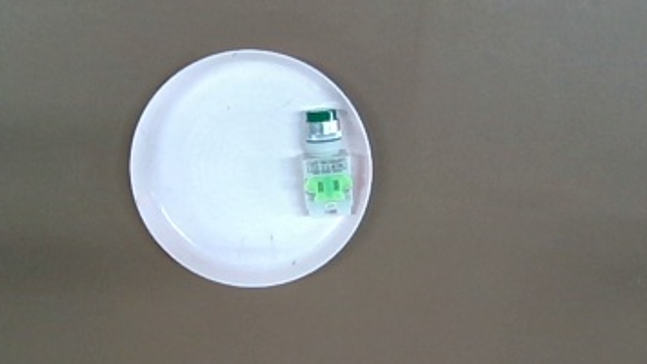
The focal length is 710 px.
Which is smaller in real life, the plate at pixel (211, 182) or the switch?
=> the switch
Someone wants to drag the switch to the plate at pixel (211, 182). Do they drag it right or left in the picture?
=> left
